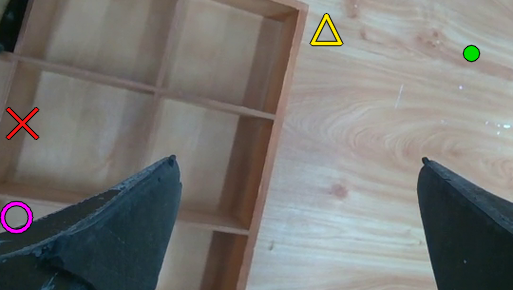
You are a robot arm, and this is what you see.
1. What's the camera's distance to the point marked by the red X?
approximately 30.2 cm
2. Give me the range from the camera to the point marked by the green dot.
approximately 38.4 cm
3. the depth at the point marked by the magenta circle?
approximately 30.8 cm
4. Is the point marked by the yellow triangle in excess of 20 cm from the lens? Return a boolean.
true
